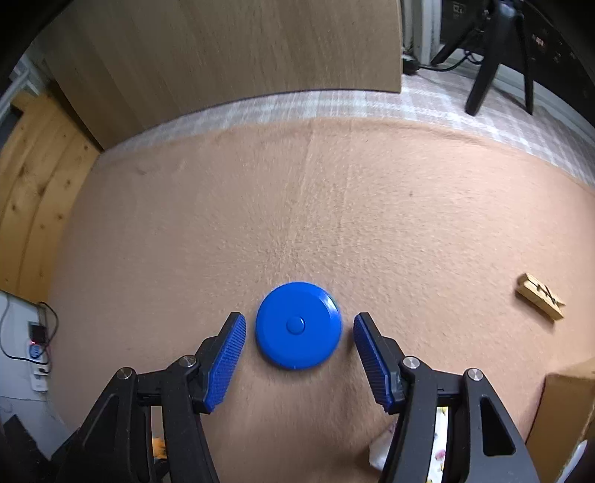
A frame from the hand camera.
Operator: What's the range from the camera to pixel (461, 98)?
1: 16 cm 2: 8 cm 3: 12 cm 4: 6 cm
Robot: 1
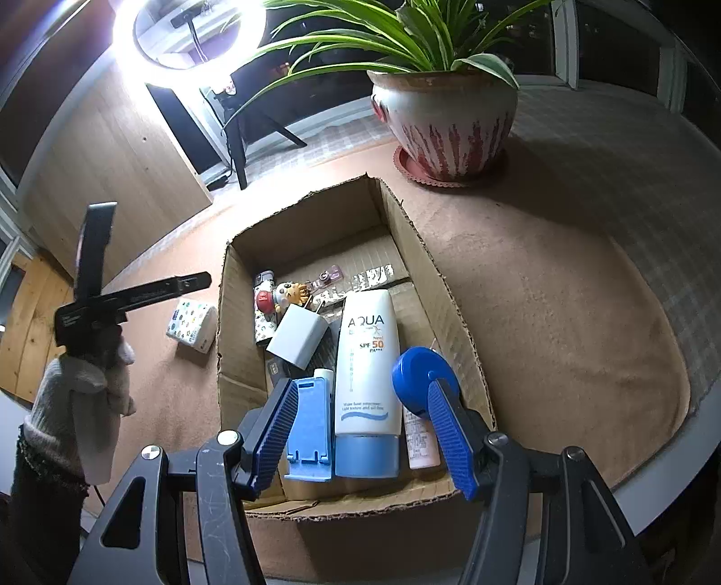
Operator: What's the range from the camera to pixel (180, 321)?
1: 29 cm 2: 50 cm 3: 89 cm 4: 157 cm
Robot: 1
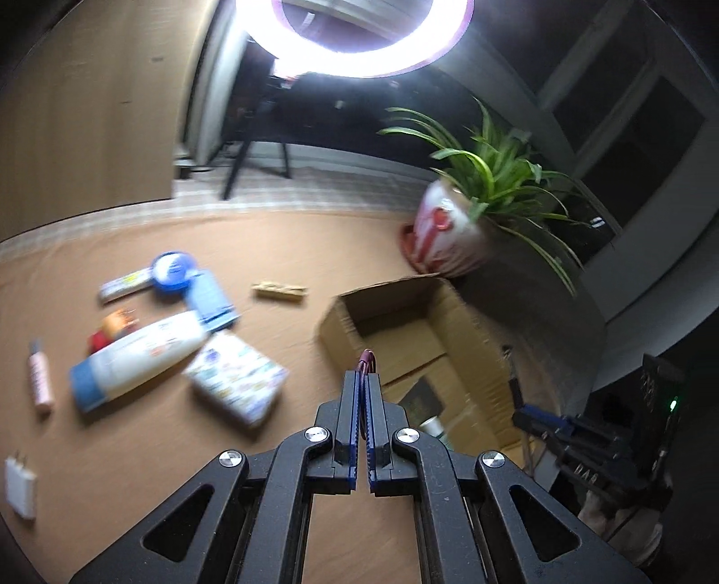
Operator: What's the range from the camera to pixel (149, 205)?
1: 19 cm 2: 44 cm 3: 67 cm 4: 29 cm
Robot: 4
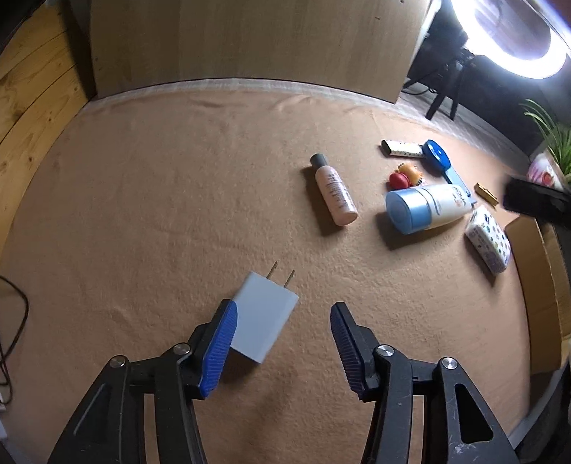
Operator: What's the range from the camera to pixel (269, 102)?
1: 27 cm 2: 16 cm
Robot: 1
